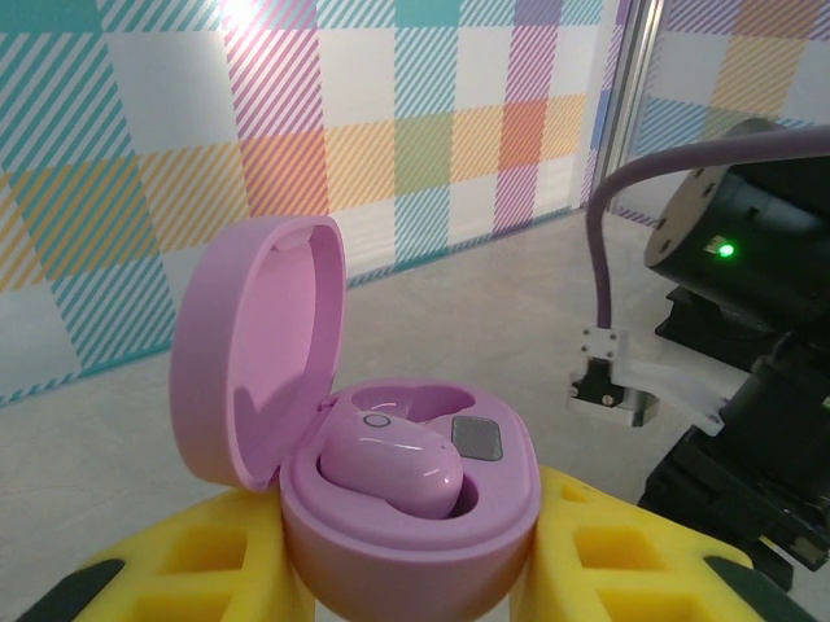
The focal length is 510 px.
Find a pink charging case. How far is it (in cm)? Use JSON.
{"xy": [261, 316], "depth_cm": 8.8}
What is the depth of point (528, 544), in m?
0.068
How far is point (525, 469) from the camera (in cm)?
7.7
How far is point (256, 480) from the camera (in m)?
0.070
